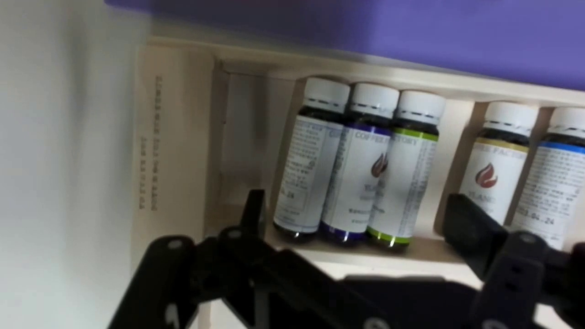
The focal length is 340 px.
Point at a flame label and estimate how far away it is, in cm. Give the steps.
Pixel: (380, 165)
Edge pixels: (372, 175), (386, 157)
Size in pixels = sqrt((386 - 372)^2 + (175 - 157)^2) = 23 px
Physical size ≈ 1.2 cm
Depth = focal length * physical size / size in pixels = 340 * 1.2 / 23 = 17.7 cm
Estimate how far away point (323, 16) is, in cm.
17.5
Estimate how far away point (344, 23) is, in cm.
17.5
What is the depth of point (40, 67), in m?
0.18
